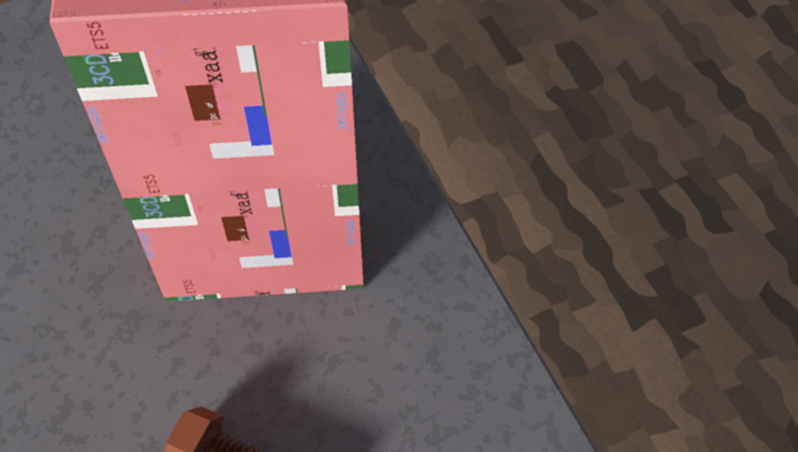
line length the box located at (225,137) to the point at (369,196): 14 centimetres
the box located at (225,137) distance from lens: 36 centimetres
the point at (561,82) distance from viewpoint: 146 centimetres
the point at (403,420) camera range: 43 centimetres
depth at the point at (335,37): 32 centimetres
